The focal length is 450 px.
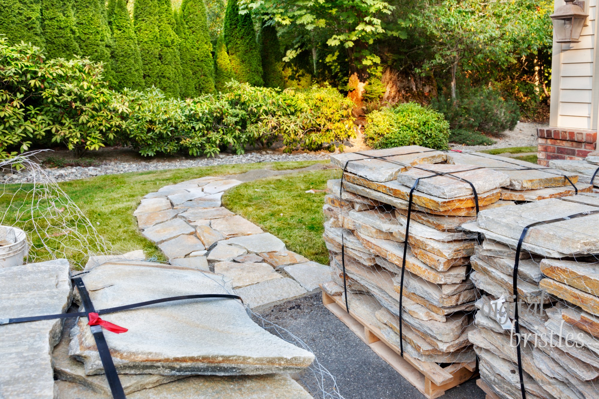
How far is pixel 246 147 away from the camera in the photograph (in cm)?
959

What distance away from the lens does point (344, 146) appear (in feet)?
29.9

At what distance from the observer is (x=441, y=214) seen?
2.13 m

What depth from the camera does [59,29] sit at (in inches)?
331

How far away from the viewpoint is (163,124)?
8031mm

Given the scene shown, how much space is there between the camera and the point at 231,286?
256 cm

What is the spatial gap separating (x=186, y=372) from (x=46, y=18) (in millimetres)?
8870

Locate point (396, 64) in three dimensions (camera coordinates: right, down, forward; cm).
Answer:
(242, -339, 1138)

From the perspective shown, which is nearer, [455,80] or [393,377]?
[393,377]

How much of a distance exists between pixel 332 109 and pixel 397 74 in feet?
11.6

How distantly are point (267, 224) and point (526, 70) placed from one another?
12.9m

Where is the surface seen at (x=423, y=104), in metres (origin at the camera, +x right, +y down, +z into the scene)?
(3.23, -2.48, 11.77)

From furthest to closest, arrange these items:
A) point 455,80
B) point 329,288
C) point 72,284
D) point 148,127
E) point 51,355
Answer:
point 455,80 → point 148,127 → point 329,288 → point 72,284 → point 51,355

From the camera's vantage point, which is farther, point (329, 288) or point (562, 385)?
point (329, 288)

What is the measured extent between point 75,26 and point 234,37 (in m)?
4.01

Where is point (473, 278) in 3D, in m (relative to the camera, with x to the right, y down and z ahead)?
(0.79, 0.36, 2.06)

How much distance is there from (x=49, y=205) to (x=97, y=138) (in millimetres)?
2718

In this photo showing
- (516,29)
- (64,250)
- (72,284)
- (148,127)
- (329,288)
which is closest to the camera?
(72,284)

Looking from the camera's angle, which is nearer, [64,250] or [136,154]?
[64,250]

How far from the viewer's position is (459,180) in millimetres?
2164

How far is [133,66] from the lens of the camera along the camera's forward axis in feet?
31.6

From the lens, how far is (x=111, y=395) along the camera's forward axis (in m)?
1.44

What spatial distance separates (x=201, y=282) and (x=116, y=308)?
57 cm
